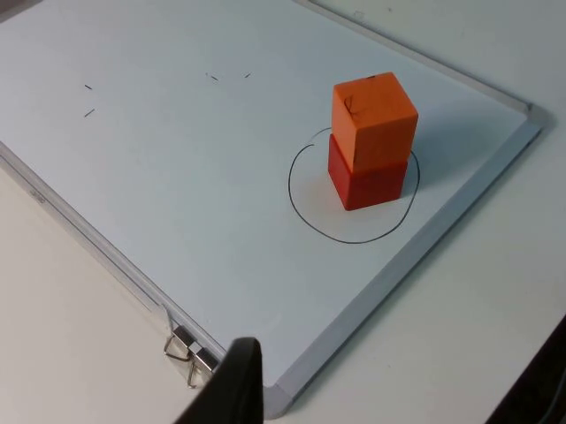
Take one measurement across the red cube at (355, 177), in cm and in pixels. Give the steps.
Actual size ≈ 6.8 cm
Edge pixels: (328, 168), (399, 194)
Size in pixels = √((399 - 328)² + (194 - 168)²) = 76 px
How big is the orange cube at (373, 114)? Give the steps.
Actual size ≈ 7.1 cm
Edge pixels: (364, 79), (386, 166)
Size in pixels = √((386 - 364)² + (166 - 79)²) = 90 px
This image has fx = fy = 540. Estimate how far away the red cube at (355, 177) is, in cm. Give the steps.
Distance from the camera = focal length × actual size / size in pixels = 540 × 6.8 / 76 = 48.3 cm
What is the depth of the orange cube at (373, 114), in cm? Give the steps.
Distance from the camera = focal length × actual size / size in pixels = 540 × 7.1 / 90 = 42.6 cm
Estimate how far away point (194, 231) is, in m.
0.474
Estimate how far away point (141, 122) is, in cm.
55.8
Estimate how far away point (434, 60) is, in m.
0.603
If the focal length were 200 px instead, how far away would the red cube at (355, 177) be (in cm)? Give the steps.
Distance from the camera = focal length × actual size / size in pixels = 200 × 6.8 / 76 = 17.9 cm
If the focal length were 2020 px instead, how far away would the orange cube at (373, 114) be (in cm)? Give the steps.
Distance from the camera = focal length × actual size / size in pixels = 2020 × 7.1 / 90 = 159.4 cm
